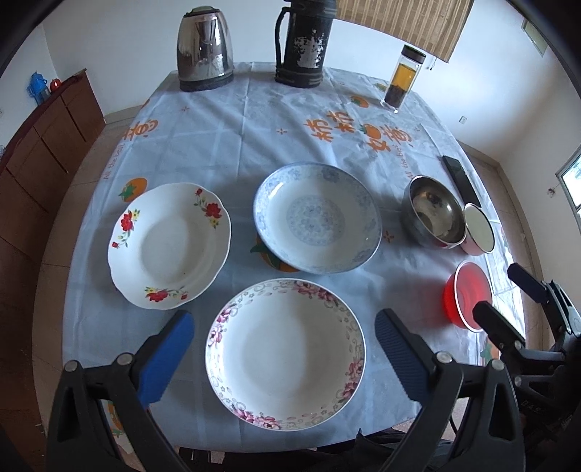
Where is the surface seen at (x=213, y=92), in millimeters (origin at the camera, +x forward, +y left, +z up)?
(440, 179, 394)

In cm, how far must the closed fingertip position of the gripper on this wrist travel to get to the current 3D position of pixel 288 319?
12.8

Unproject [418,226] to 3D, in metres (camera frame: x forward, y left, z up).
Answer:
(0.268, -0.188, 0.031)

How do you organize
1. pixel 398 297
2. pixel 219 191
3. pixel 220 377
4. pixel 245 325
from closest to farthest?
pixel 220 377, pixel 245 325, pixel 398 297, pixel 219 191

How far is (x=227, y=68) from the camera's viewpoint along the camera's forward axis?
0.435 meters

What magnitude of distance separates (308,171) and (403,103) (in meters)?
0.558

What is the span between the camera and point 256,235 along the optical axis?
29.2cm

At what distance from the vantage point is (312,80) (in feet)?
1.513

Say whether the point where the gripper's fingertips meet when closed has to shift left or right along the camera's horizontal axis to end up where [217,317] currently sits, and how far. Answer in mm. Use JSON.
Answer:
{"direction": "left", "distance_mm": 69}

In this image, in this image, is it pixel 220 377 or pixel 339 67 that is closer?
pixel 220 377

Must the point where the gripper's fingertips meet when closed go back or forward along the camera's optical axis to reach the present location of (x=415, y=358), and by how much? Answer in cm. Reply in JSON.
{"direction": "back", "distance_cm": 6.3}

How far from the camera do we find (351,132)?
16.11 inches

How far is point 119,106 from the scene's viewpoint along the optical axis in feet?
4.601

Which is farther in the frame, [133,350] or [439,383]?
[133,350]

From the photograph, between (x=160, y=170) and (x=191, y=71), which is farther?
(x=191, y=71)

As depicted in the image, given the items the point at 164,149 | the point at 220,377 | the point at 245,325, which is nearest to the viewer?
the point at 220,377

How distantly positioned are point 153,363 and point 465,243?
45.1 centimetres

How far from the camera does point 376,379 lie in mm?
229

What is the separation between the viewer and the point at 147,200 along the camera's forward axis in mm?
270

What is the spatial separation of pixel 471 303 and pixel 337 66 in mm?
1916

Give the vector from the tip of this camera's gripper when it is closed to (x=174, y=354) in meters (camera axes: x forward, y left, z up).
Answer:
(-0.046, 0.050, -0.014)

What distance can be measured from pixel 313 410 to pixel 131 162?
19.33 inches

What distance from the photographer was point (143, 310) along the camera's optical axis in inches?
9.22

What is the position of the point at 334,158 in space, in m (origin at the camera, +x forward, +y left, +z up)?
(0.369, -0.090, 0.162)

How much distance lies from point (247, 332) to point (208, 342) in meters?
0.049

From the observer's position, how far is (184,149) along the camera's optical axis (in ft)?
1.137

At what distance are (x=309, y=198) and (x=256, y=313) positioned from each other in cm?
18.0
